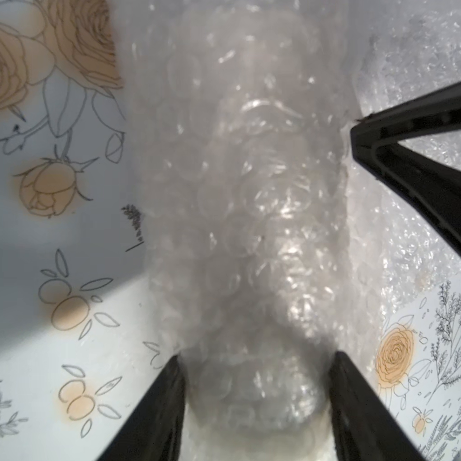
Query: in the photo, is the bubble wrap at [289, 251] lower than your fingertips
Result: No.
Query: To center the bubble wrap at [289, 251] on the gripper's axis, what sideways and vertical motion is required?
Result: Move 0.01 m to the right and 0.03 m up.
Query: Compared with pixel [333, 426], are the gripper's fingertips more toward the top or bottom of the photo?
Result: The gripper's fingertips are closer to the top edge than pixel [333, 426].
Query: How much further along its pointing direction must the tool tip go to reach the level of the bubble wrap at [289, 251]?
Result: Around 0.01 m forward.
